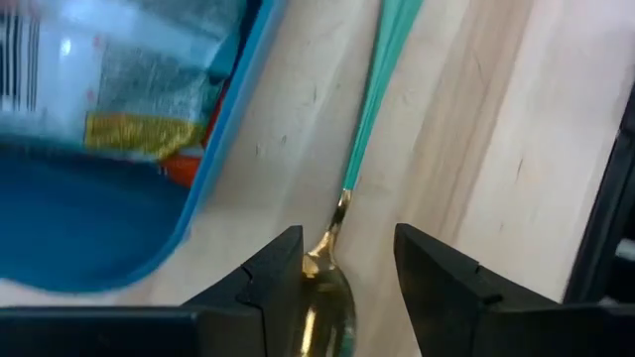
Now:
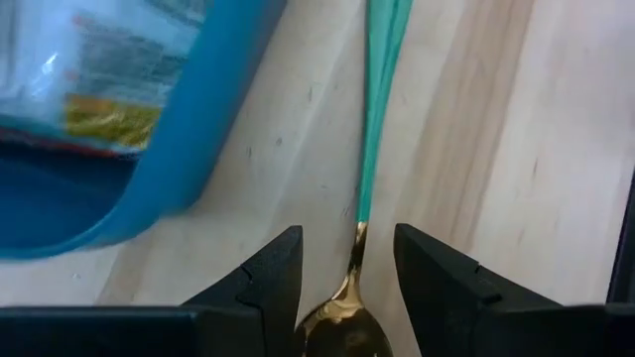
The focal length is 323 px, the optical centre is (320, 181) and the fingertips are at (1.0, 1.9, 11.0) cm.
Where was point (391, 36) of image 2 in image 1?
[394, 34]
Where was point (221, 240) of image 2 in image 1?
[232, 233]
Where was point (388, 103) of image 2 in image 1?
[384, 98]
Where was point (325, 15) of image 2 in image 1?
[331, 12]
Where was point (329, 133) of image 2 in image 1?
[332, 131]
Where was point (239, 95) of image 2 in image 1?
[247, 98]
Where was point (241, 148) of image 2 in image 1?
[248, 146]
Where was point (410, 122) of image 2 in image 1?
[409, 119]
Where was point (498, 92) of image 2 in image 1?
[494, 90]
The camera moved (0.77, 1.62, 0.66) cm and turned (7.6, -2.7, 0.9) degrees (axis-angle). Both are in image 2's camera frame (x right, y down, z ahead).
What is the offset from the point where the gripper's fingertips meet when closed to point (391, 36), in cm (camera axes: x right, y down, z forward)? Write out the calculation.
Same point in image 1: (394, 34)
Lens distortion: small
Corrected for the turn = (394, 34) rotated by (-7.6, 2.7, -0.9) degrees = (404, 81)
Disparity in y = 81 - 36 = 45 px
Pixels from centre = 81 - 181 = -100 px
Depth = (focal length * move down - pixels from centre * move ahead) / disparity = (323 * 1.62 - (-100) * 0.66) / 45 = (523.26 - (-66)) / 45 = 589.26 / 45 = 13.1 cm
Right of the camera = (x - centre x) * depth / focal length = (391 - 320) * 13.1 / 323 = 2.9 cm
Down from the camera = (y - centre y) * depth / focal length = (36 - 181) * 13.1 / 323 = -5.9 cm
Offset = (right, down, depth) - fingertips = (2.9, -5.9, 13.1) - (1.0, 1.9, 11.0) = (1.9, -7.8, 2.1) cm
Is that point where the fingertips would close? no
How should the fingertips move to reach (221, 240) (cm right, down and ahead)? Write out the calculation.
Same point in image 1: (232, 233)
Lens distortion: small
Corrected for the turn = (232, 233) rotated by (-7.6, 2.7, -0.9) degrees = (247, 279)
Disparity in y = 279 - 240 = 39 px
Pixels from centre = 279 - 181 = 98 px
Depth = (focal length * move down - pixels from centre * move ahead) / disparity = (323 * 1.62 - 98 * 0.66) / 39 = (523.26 - 64.68) / 39 = 458.58 / 39 = 11.8 cm
Right of the camera = (x - centre x) * depth / focal length = (221 - 320) * 11.8 / 323 = -3.6 cm
Down from the camera = (y - centre y) * depth / focal length = (240 - 181) * 11.8 / 323 = 2.2 cm
Offset = (right, down, depth) - fingertips = (-3.6, 2.2, 11.8) - (1.0, 1.9, 11.0) = (-4.6, 0.3, 0.8) cm
Is that point where the fingertips would close? maybe
